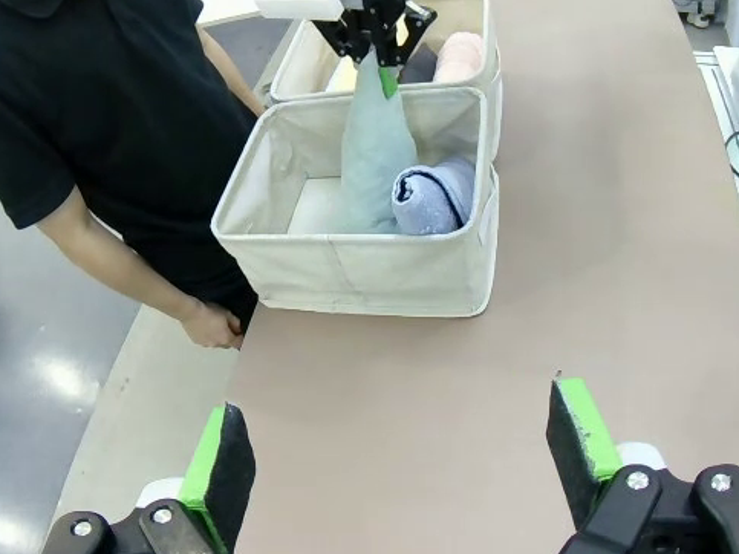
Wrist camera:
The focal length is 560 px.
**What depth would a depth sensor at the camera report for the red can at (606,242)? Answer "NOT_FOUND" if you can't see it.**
NOT_FOUND

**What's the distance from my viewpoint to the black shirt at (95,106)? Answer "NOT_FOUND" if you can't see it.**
2 ft

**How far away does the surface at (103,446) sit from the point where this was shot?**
5 ft

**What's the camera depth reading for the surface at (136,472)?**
5 ft

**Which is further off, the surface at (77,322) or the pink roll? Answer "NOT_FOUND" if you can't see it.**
the surface at (77,322)

